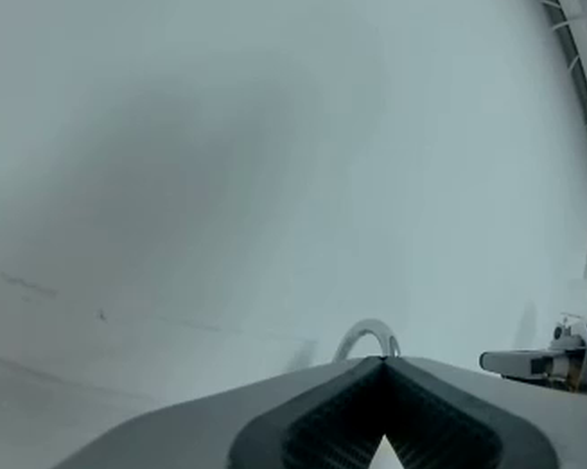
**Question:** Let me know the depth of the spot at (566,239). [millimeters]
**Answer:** I'd say 1192 mm.

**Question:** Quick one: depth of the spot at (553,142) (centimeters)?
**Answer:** It's roughly 92.9 cm from the lens.

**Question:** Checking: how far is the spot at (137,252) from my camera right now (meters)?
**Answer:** 0.365 m from the camera.

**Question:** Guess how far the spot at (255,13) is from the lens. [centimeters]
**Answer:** 37.0 cm or so.

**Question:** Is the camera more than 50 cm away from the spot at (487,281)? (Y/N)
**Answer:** Y

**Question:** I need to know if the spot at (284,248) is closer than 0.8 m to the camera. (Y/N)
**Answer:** Y

